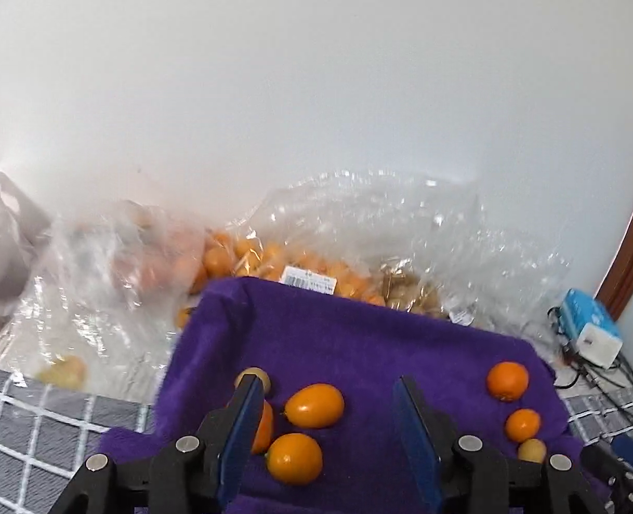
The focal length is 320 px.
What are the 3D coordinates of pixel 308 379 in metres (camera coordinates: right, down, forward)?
(-0.007, 0.099, 0.245)

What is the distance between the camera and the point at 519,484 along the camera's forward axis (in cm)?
5.1

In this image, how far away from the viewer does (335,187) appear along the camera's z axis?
1.078 ft

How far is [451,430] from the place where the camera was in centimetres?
7.4

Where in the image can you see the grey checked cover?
(12, 429)

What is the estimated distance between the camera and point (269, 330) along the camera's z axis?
0.920 ft

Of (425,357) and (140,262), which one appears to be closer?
(140,262)

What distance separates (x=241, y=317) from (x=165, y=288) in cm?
7.4

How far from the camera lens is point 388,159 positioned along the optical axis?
38.6 centimetres

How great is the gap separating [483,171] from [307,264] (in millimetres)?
276

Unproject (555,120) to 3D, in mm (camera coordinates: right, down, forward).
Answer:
(352, -224, 351)

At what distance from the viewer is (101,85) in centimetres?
31.4

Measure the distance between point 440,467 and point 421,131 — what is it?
0.389 metres

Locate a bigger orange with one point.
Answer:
(261, 426)

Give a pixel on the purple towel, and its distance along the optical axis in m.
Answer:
(386, 351), 0.292 m

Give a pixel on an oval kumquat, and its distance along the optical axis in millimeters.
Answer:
(314, 405), 197 millimeters

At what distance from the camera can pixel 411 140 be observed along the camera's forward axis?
37.6cm

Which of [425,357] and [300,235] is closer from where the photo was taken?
[425,357]

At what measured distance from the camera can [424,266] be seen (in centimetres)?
36.6

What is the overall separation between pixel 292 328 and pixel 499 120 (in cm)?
38.1

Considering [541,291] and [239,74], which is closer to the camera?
[239,74]

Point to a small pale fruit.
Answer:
(266, 381)

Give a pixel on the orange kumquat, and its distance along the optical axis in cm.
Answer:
(293, 458), 15.7 cm
